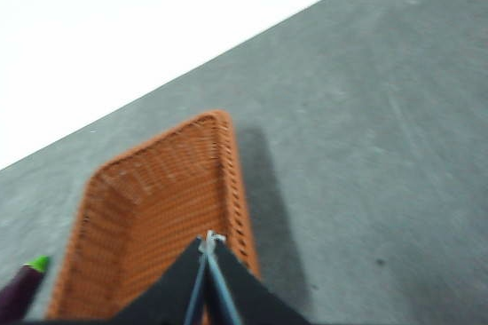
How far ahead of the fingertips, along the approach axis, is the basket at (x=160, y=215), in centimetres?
Close to 28.5 cm.
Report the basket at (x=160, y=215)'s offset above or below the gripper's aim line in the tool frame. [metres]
Move the gripper 0.140 m down.
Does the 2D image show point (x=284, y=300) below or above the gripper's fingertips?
In the 2D image, point (x=284, y=300) is below the gripper's fingertips.
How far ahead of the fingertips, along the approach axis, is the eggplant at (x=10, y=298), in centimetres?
Close to 24.1 cm.
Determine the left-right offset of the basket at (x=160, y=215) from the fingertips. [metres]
Close to 0.057 m left.
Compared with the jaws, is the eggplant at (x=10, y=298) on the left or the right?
Left, no doubt.
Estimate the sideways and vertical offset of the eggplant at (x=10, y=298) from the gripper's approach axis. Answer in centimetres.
You'd move 21.7 cm left and 21.7 cm down.
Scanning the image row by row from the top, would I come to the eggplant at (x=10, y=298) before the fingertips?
No.
